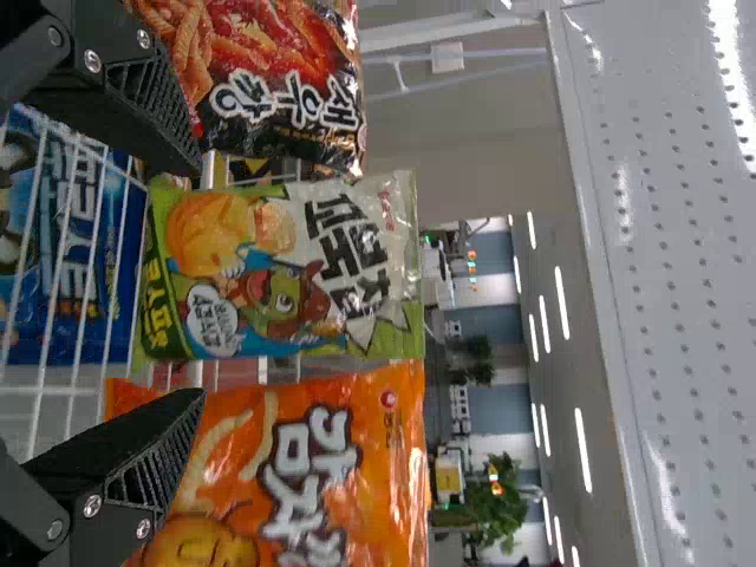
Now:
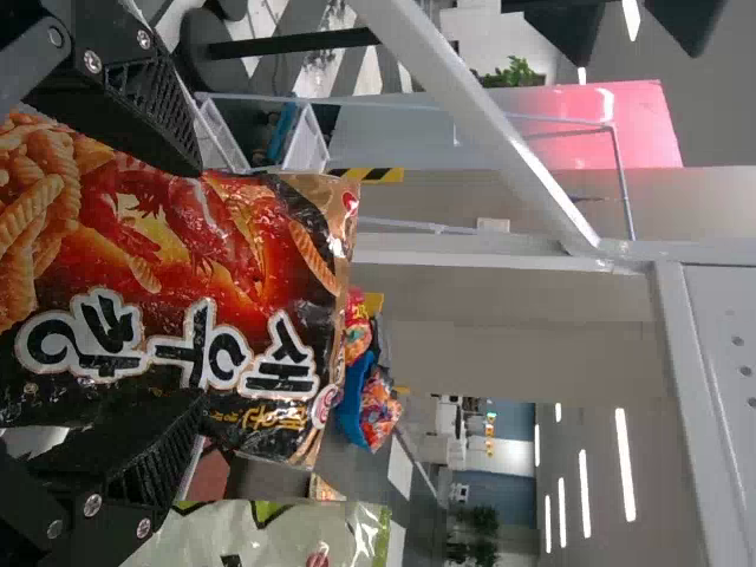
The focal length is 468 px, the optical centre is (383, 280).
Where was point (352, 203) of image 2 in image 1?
[353, 6]
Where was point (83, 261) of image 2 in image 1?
[225, 55]
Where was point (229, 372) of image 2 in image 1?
[314, 111]
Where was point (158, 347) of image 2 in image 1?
[278, 98]
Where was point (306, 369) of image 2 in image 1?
[350, 111]
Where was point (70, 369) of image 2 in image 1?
[240, 113]
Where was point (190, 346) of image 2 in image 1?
[293, 97]
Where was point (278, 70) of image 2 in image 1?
out of view
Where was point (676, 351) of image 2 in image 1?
[555, 59]
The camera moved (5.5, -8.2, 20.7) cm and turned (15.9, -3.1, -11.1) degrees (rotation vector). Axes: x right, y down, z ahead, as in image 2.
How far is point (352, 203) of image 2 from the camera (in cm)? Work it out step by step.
Match in image 1: (353, 6)
Lens distortion: small
Without the rotation = (353, 6) rotated by (-15.9, 3.1, 11.1) degrees = (416, 160)
Disparity in x = 416 − 352 = 64 px
Pixels from centre = 416 − 383 = 33 px
Depth = (focal length × move right − pixels from centre × move ahead) ÷ disparity = (468 × 5.5 − 33 × 20.7) ÷ 64 = (2574 − 683.1) ÷ 64 = 1890.9 ÷ 64 = 29.5 cm
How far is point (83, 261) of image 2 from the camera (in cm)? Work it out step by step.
Match in image 1: (225, 55)
Lens distortion: small
Without the rotation = (225, 55) rotated by (-15.9, 3.1, 11.1) degrees = (295, 180)
Disparity in x = 295 − 83 = 212 px
Pixels from centre = 295 − 383 = -88 px
Depth = (focal length × move right − pixels from centre × move ahead) ÷ disparity = (468 × 5.5 − (-88) × 20.7) ÷ 212 = (2574 − (-1821.6)) ÷ 212 = 4395.6 ÷ 212 = 20.7 cm
